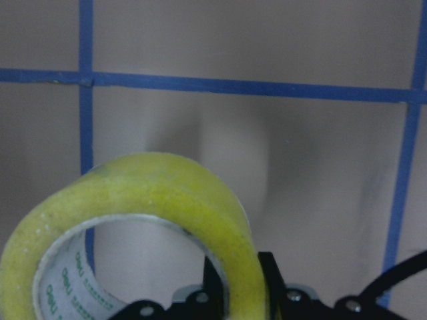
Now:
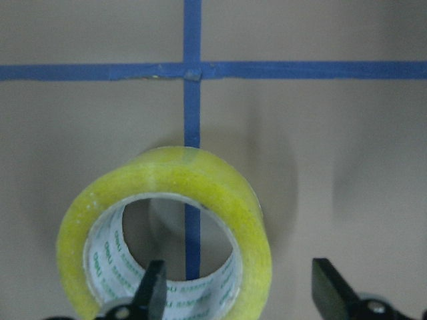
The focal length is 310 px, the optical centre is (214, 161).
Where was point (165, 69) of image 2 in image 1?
[63, 76]
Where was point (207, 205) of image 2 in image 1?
moved
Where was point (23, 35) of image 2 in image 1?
out of view
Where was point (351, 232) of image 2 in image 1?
hidden
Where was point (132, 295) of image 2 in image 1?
on the gripper
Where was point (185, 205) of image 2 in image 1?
hidden
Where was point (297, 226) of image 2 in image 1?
hidden
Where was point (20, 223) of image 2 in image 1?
out of view
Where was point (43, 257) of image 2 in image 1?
out of view
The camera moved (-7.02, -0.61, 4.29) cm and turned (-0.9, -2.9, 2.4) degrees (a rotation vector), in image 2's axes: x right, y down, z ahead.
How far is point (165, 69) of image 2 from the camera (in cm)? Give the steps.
Match in image 1: (63, 76)
Lens distortion: small
With the camera's turn undone = (63, 76) rotated by (0.9, 2.9, -2.4) degrees = (78, 79)
Shift in x = 78 - 165 = -87 px
Pixels from centre = 78 - 214 = -136 px
Depth = (focal length * move right - pixels from centre * move ahead) / shift = (310 * (-7.02) - (-136) * 4.29) / (-87) = (-2176.2 - (-583.44)) / (-87) = -1592.76 / (-87) = 18.3 cm
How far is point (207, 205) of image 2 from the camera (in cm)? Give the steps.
Match in image 1: it moved, so can't triangulate
Depth by eye ≈ 14.8 cm
